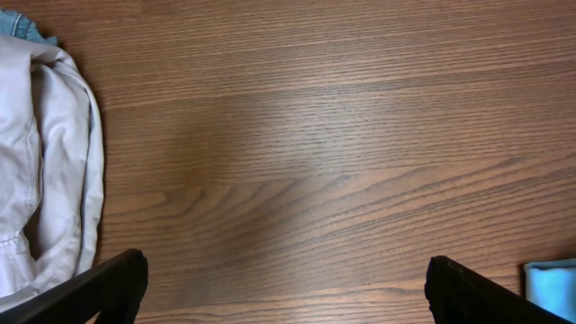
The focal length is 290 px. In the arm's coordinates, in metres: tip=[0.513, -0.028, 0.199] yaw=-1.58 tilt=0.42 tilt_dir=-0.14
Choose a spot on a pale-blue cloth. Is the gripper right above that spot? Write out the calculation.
Pale-blue cloth: at (551, 275)
Going straight down, the gripper lands at: (276, 188)
Error right in the image: about 0.292 m
Error up in the image: about -0.090 m
Image right, in the arm's axes = (cos(yaw), sin(yaw)) = (cos(-1.58), sin(-1.58)) = (-0.009, -1.000)
Image up, in the arm's axes = (-sin(yaw), cos(yaw)) = (1.000, -0.009)
Move = error right * image right + error up * image up = 0.292 * (-0.009, -1.000) + (-0.090) * (1.000, -0.009) = (-0.093, -0.291) m
Target = tip + move = (0.513, -0.028) + (-0.093, -0.291) = (0.420, -0.319) m
Distance to move = sqrt((-0.093)^2 + (-0.291)^2) = 0.305 m
Lined up (within 0.02 m)? 0.305 >= 0.02, so no
